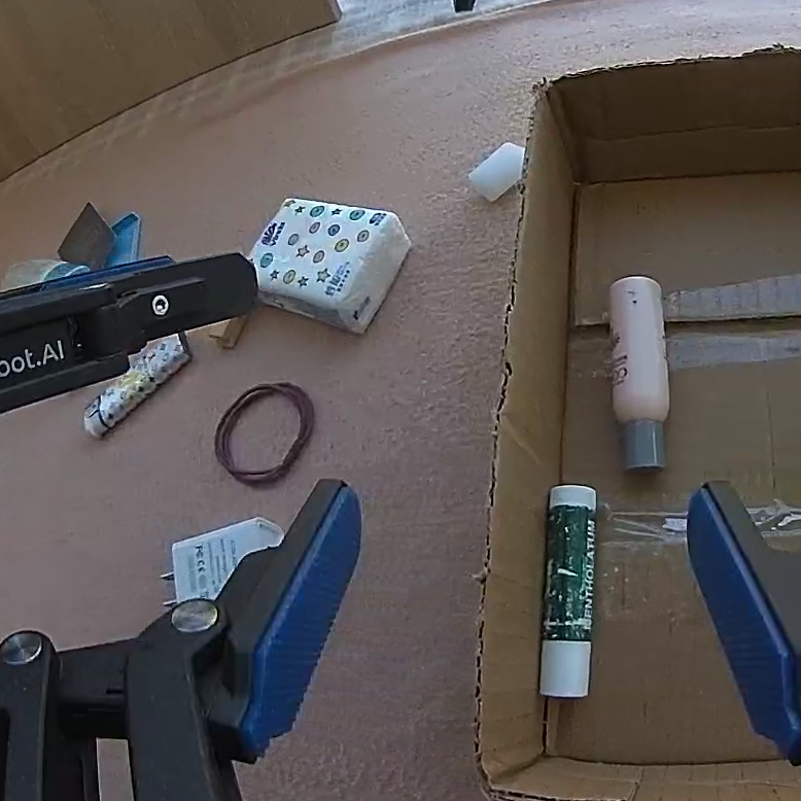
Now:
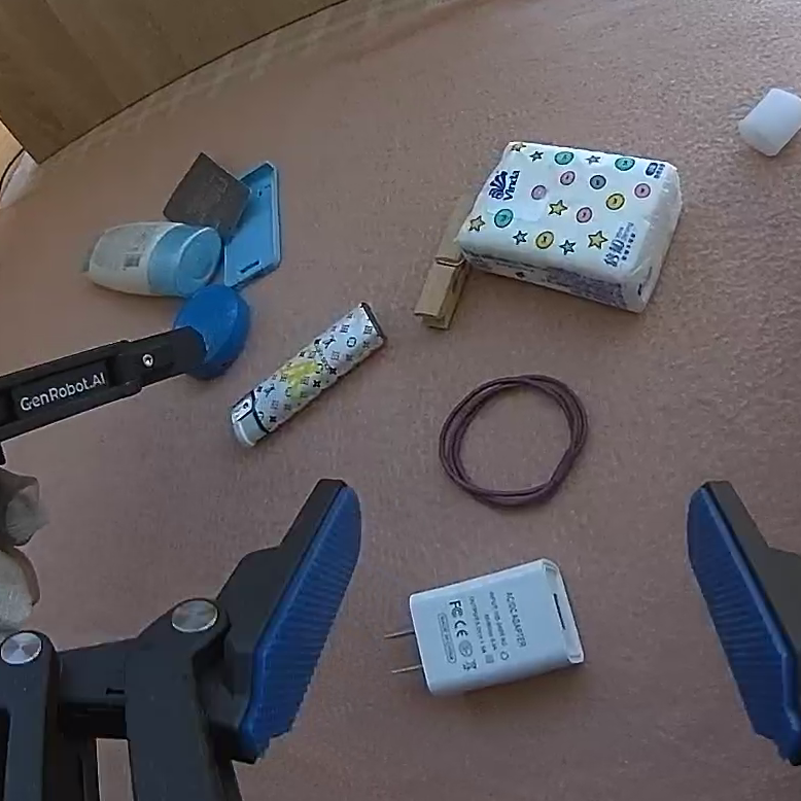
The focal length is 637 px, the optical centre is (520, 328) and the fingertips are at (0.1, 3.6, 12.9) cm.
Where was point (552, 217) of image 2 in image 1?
[297, 259]
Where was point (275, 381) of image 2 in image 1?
[114, 387]
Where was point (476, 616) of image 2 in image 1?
[211, 557]
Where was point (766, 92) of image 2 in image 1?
[501, 146]
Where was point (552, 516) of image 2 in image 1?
[282, 491]
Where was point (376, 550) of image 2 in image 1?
[168, 516]
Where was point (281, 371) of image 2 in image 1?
[118, 379]
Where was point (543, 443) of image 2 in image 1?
[282, 435]
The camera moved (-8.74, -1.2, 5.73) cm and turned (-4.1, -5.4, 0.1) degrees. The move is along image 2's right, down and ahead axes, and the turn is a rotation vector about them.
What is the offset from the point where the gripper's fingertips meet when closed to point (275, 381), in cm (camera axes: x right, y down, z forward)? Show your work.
In image 1: (114, 387)
Lens distortion: too large to triangulate
Estimated depth ~ 25.8 cm
Right of the camera ~ -10.5 cm
Down from the camera ~ 2.3 cm
Offset = (right, down, depth) - fingertips = (-10.5, 2.3, 25.8) - (0.1, 3.6, 12.9) = (-10.6, -1.3, 12.9) cm
Is that point where the fingertips would close? no
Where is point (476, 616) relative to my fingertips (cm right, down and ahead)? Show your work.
In image 1: (211, 557)
Lens distortion: too large to triangulate
Estimated depth ~ 17.7 cm
Right of the camera ~ -1.3 cm
Down from the camera ~ 8.6 cm
Offset = (right, down, depth) - fingertips = (-1.3, 8.6, 17.7) - (0.1, 3.6, 12.9) = (-1.4, 5.0, 4.8) cm
Is that point where the fingertips would close? no
